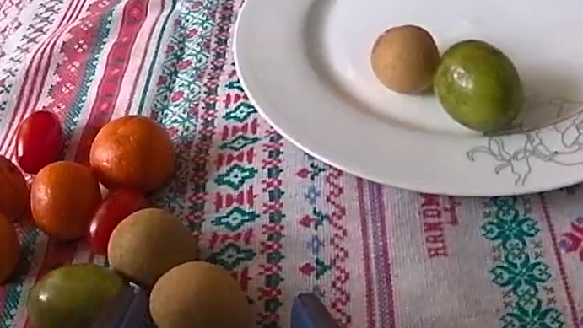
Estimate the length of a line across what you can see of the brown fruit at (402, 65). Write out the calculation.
True size ≈ 2.5 cm
Edges: (396, 92), (413, 25)
Size in pixels = sqrt((413 - 396)^2 + (92 - 25)^2) = 69 px
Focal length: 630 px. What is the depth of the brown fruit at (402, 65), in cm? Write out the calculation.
Depth = focal length * true size / size in pixels = 630 * 2.5 / 69 = 22.8 cm
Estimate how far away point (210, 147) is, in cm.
24.9
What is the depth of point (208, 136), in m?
0.26
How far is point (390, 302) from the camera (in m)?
0.18
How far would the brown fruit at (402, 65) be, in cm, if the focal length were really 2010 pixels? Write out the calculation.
Depth = focal length * true size / size in pixels = 2010 * 2.5 / 69 = 72.8 cm
